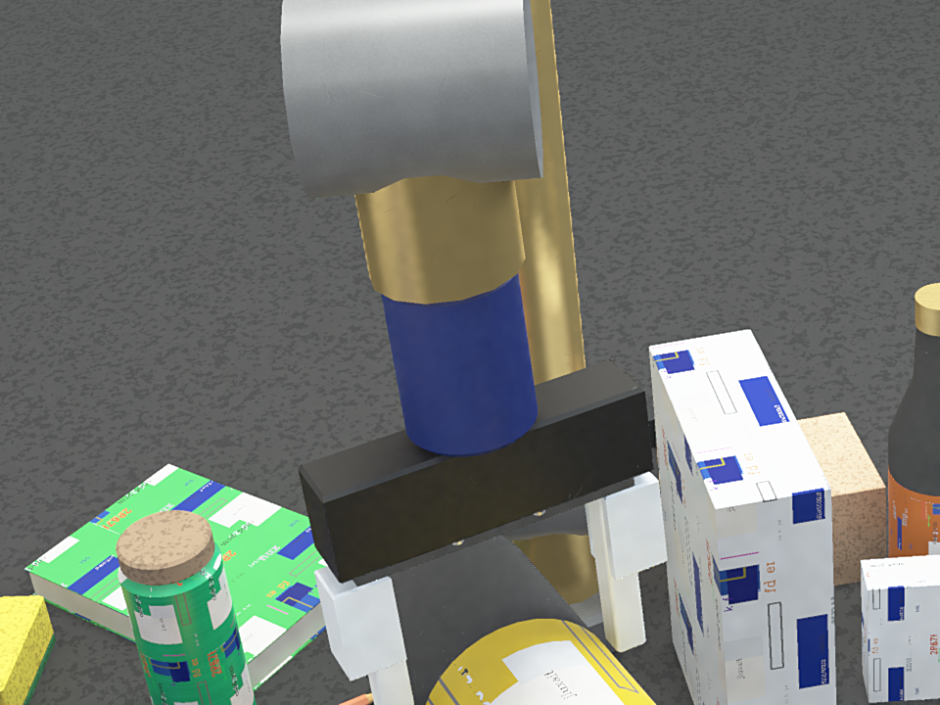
camera distance the jar at x=182, y=612 minus the box at x=742, y=529	144mm
range delta the spot at pixel x=284, y=414 minus the spot at pixel x=207, y=588	375mm
depth reading for the spot at pixel x=211, y=356	1560mm
estimated depth of the spot at pixel x=913, y=410	1087mm
viewer distance to the spot at pixel x=179, y=569	1081mm
d(the box at x=742, y=529, the jar at x=182, y=612)	339mm
